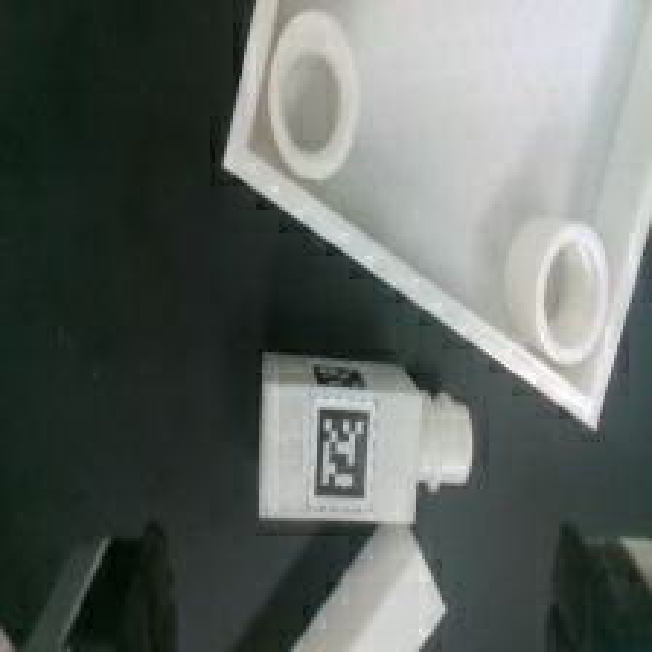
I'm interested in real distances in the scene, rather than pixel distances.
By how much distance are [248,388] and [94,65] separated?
93mm

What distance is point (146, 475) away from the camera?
19.7cm

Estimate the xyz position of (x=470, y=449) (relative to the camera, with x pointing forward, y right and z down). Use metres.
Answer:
(0.195, 0.059, 0.031)

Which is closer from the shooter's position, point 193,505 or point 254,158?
point 254,158

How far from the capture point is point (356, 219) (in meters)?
0.198

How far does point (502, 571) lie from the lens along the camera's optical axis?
0.229 meters

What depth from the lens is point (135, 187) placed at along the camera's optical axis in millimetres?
184

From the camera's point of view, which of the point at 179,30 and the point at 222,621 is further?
the point at 222,621

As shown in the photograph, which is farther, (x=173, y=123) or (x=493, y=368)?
(x=493, y=368)

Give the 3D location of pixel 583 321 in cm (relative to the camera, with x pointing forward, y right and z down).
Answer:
(19.6, 10.7, 0.0)

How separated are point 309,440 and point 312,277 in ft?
0.140

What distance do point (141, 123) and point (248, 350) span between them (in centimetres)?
6.7

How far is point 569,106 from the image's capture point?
0.208 meters

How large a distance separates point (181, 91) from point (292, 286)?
62 mm

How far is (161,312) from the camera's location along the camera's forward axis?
191 millimetres

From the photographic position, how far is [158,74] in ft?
0.595

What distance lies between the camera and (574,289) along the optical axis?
20.1 centimetres

